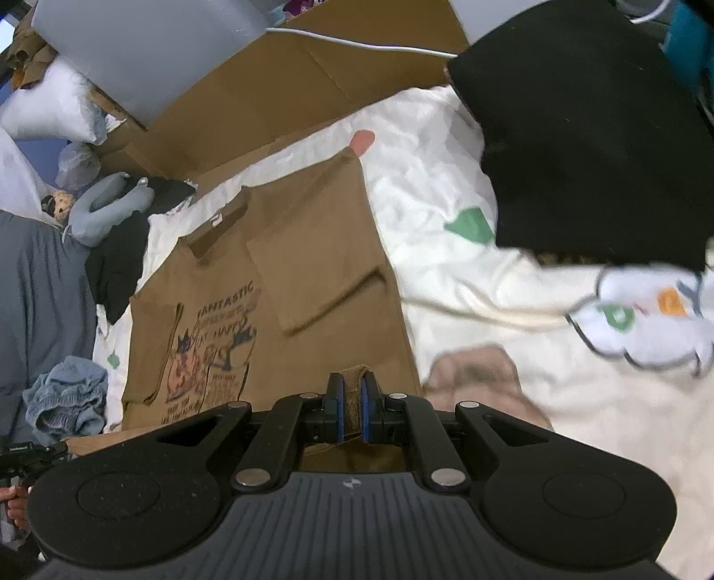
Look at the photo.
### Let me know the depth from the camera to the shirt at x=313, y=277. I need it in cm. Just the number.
38.4

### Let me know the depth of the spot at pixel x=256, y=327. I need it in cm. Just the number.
40.5

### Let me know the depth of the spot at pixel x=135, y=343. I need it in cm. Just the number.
56.3

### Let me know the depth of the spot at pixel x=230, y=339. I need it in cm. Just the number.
42.2

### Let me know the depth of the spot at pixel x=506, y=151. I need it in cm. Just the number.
24.1

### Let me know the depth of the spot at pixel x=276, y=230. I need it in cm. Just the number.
45.1

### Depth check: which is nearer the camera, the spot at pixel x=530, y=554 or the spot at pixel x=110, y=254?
spot at pixel x=530, y=554

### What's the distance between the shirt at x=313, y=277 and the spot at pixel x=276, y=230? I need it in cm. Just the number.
11.6

